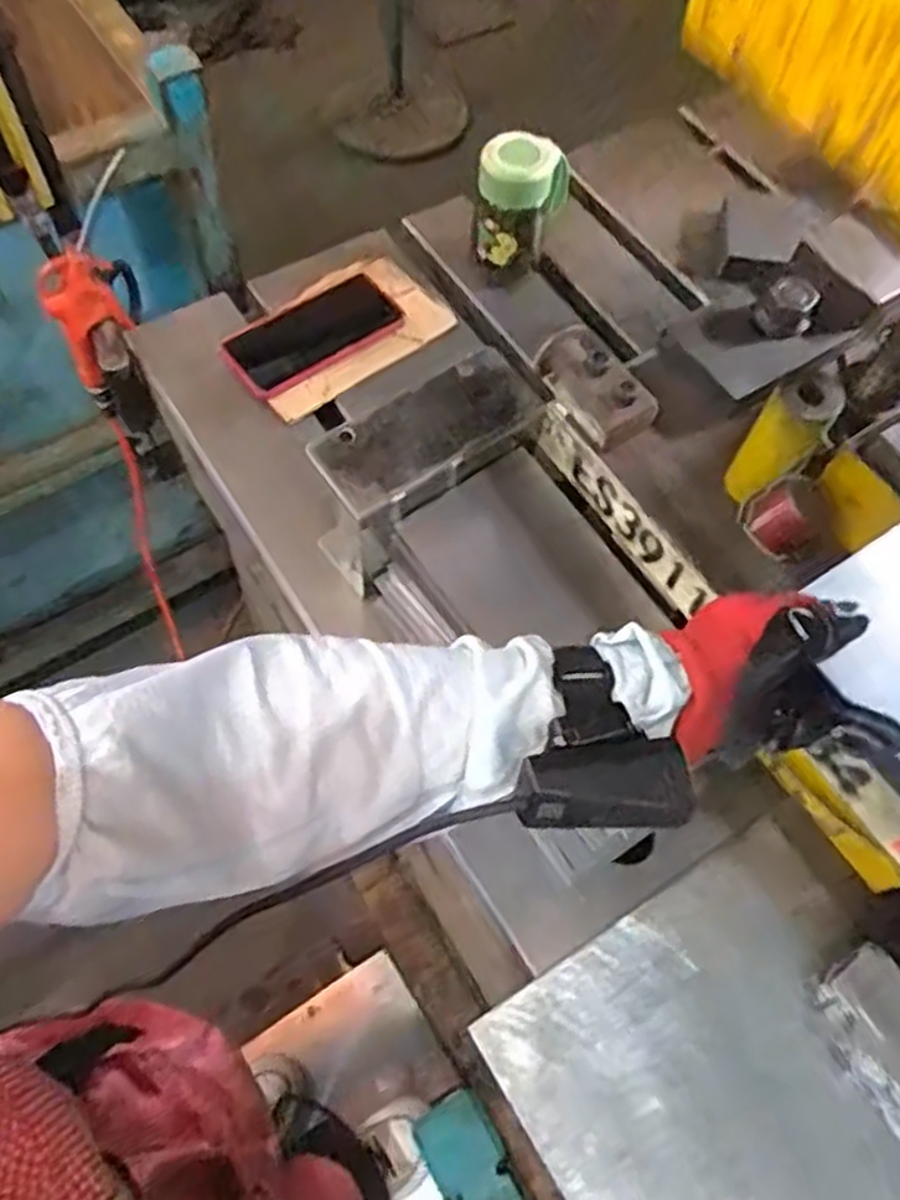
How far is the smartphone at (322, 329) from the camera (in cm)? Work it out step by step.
Edge pixels: (240, 377), (386, 294)
Actual size parallel to the image plane ≈ 15.7 cm
Size in the image = sqrt((386 - 240)^2 + (377 - 294)^2) = 168 px
Focal length ≈ 860 px
Distance = focal length * actual size / size in the image = 860 * 15.7 / 168 = 80.4 cm
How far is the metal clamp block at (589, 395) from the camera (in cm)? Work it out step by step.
Edge pixels: (548, 339), (637, 433)
Actual size parallel to the image plane ≈ 9.1 cm
Size in the image = sqrt((637 - 548)^2 + (433 - 339)^2) = 129 px
Distance = focal length * actual size / size in the image = 860 * 9.1 / 129 = 60.7 cm
